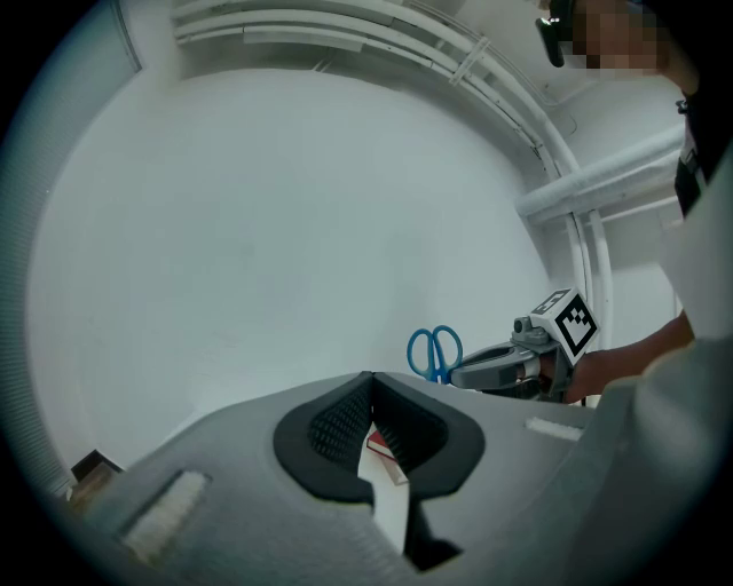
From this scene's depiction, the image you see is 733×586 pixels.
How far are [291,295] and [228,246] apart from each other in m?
0.27

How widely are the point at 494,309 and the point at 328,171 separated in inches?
39.97

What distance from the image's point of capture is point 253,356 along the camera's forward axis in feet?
1.53

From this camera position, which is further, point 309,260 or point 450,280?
point 450,280

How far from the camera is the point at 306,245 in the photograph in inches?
21.38

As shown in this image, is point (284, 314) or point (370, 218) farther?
point (370, 218)

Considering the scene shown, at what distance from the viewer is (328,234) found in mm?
567

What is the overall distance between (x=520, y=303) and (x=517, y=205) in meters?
0.76

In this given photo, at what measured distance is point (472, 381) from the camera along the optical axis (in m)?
0.16

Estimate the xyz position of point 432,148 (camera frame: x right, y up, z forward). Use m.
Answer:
(0.357, 0.793, 0.768)

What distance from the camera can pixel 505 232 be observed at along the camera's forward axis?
2.917ft

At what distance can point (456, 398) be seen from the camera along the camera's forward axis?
0.213ft

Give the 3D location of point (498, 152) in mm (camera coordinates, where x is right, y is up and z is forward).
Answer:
(1131, 1195, 1039)

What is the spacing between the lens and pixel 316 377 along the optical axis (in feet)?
1.70

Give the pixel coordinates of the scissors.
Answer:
(435, 351)

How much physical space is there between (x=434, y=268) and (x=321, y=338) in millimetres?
514

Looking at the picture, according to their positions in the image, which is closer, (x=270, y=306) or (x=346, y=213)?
(x=270, y=306)

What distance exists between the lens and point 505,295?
2.725 ft
